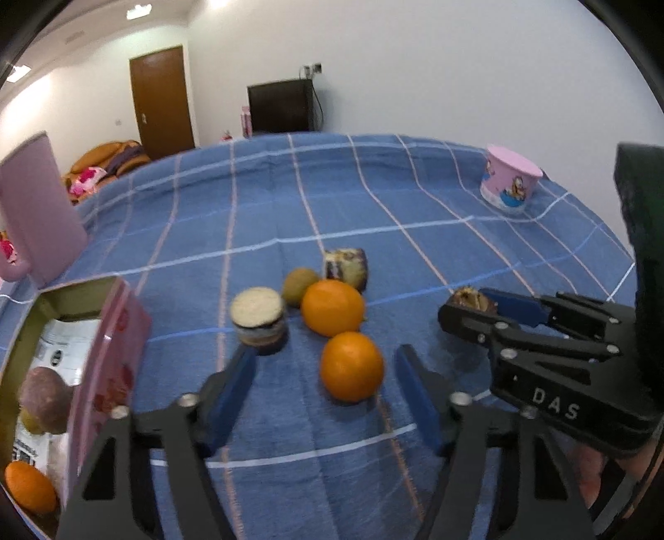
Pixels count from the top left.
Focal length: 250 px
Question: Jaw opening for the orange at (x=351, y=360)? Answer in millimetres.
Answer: 33 mm

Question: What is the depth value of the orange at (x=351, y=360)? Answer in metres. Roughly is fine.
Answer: 0.12 m

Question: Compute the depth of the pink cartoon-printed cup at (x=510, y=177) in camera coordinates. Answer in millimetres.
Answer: 272 mm

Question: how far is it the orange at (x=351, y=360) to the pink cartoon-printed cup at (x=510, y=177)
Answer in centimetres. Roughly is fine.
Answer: 36 cm

